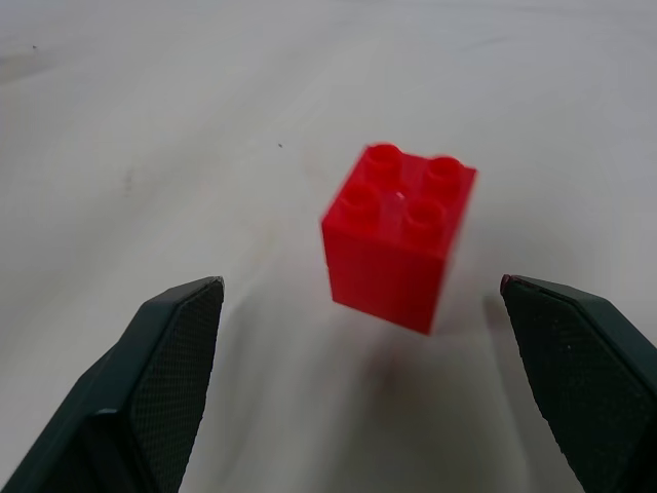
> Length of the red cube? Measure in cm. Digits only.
4.4
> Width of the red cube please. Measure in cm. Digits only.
3.0
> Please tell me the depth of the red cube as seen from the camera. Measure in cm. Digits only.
8.9
